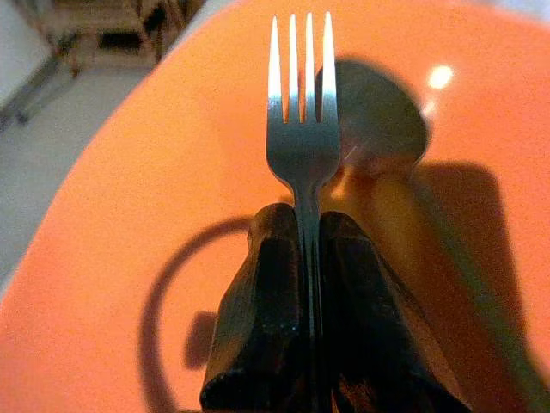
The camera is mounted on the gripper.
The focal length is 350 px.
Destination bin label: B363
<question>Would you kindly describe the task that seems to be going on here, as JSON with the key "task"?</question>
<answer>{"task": "picking up or moving cutlery at an orange surface"}</answer>
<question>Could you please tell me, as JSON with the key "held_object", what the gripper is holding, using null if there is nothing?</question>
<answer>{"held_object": "silver metal fork"}</answer>
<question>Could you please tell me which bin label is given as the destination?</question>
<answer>Bin B363</answer>
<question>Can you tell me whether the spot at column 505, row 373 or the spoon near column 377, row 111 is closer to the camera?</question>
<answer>The spot at column 505, row 373 is closer.</answer>
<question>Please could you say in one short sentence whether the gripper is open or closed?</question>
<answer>The gripper is closed on an object.</answer>
